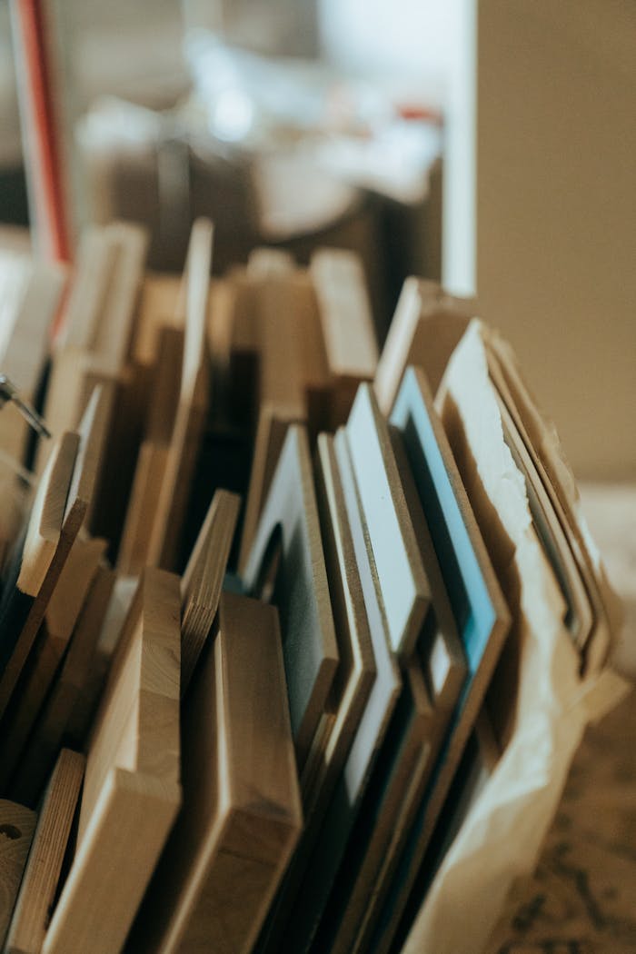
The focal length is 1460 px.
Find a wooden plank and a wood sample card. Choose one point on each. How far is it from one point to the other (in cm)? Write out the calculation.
Wooden plank: pixel (186, 404), depth: about 74.5 cm
Wood sample card: pixel (299, 589), depth: about 58.9 cm
Offset across the image: about 10.1 cm
Depth offset = 74.5 - 58.9 = 15.6 cm
Total distance = sqrt(offset across the image^2 + depth offset^2) = sqrt(10.1^2 + 15.6^2) = 18.6 cm
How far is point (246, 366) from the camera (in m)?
0.841
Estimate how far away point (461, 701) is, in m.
0.519
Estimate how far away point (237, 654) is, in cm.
56.3
